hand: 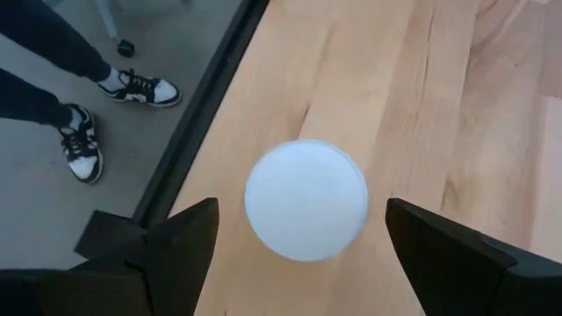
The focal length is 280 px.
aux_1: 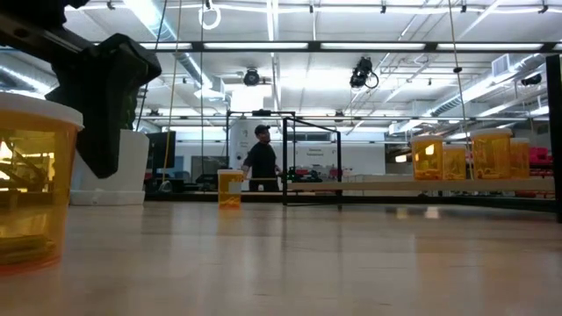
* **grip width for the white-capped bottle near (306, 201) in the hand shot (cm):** 4.4
